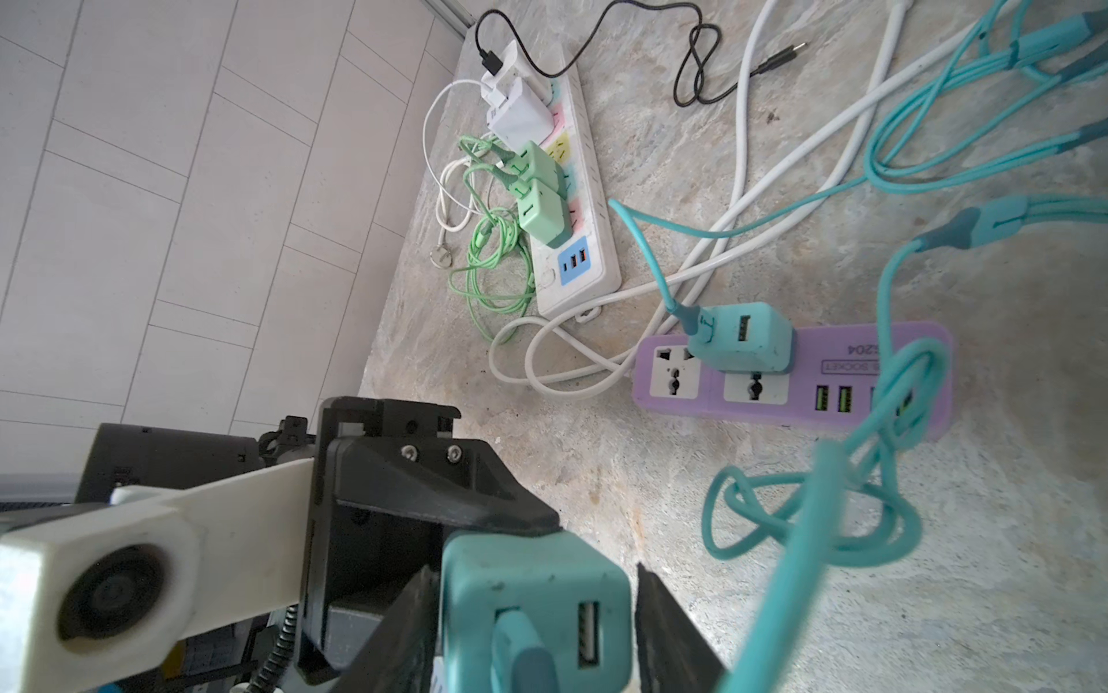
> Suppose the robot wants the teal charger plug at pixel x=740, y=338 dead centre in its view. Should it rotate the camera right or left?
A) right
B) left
A
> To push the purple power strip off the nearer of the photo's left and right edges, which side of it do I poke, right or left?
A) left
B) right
A
